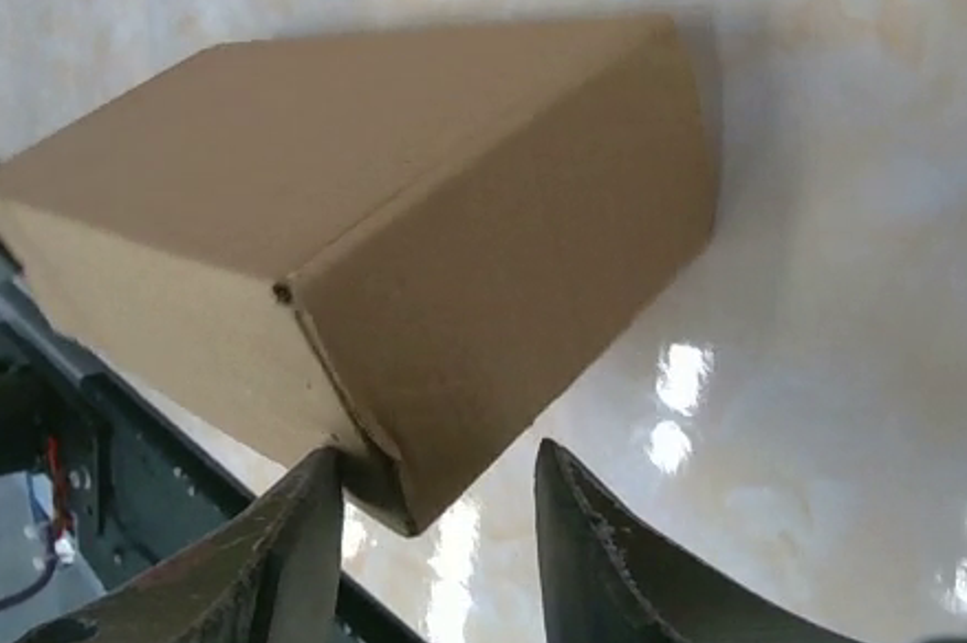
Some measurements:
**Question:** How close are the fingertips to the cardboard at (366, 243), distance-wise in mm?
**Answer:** 44

